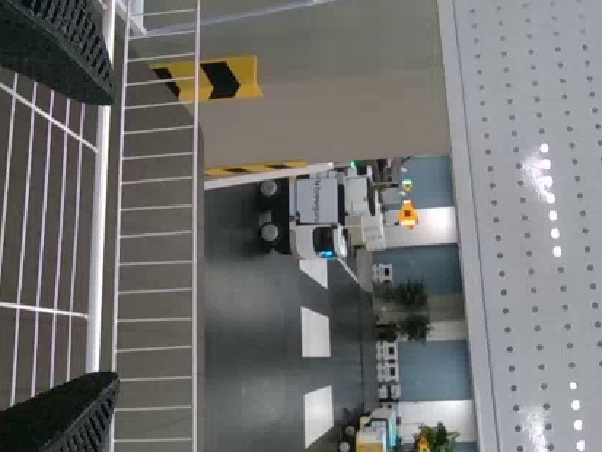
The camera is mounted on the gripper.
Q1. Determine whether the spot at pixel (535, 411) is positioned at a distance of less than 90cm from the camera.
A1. yes

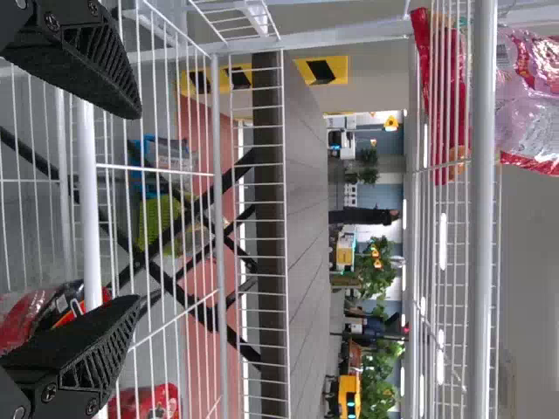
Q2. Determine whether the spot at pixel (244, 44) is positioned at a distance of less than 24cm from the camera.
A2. no

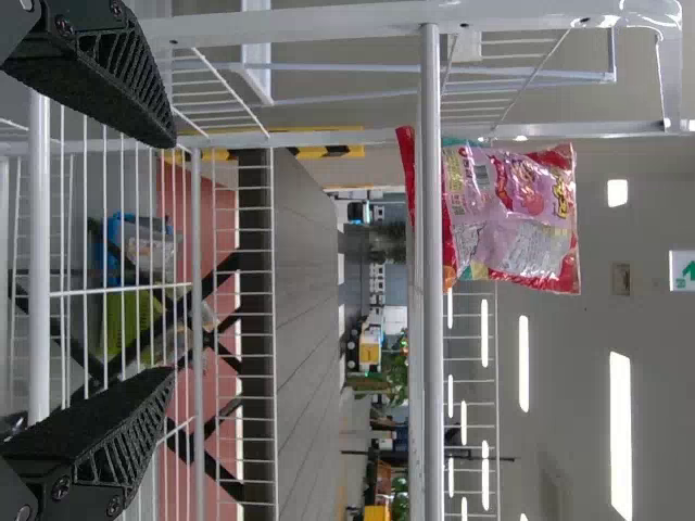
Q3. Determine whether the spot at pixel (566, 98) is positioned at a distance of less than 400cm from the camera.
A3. yes

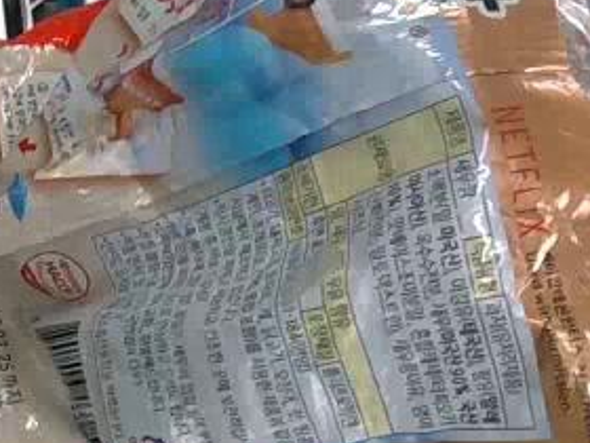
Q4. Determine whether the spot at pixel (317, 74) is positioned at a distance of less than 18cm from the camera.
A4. yes

